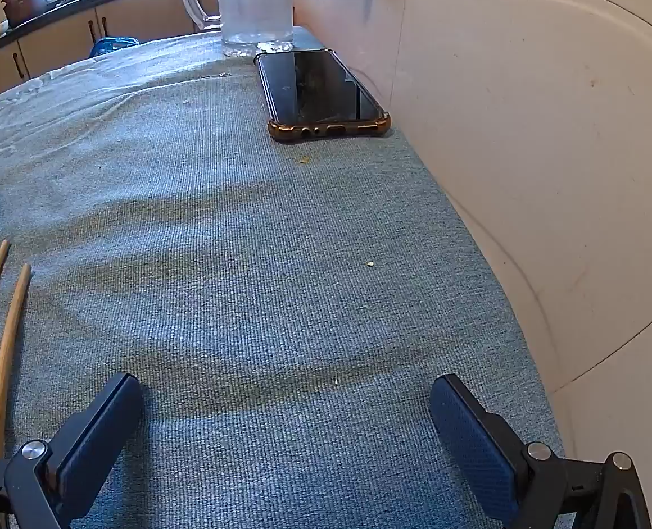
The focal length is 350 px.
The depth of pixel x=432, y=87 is 36.7 centimeters.
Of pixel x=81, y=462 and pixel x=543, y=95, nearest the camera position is pixel x=81, y=462.
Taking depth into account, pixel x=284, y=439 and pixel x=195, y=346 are 4.6 centimeters apart.
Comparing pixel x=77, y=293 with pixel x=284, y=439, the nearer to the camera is pixel x=284, y=439.
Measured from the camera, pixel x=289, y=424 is 10.1 centimeters away.
